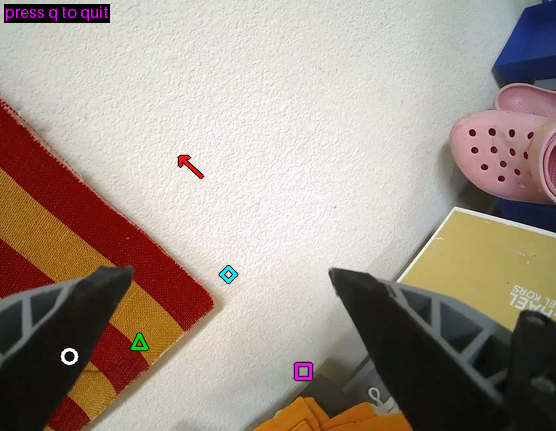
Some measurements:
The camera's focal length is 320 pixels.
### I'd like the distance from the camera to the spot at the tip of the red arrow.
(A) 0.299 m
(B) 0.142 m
A

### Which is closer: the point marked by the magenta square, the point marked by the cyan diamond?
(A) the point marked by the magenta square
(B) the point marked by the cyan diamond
B

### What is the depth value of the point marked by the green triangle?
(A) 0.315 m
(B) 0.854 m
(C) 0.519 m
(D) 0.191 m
A

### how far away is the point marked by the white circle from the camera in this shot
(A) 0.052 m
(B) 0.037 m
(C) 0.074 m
C

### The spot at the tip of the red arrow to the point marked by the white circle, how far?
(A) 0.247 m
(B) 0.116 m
A

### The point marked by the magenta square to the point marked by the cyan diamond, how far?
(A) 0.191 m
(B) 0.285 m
A

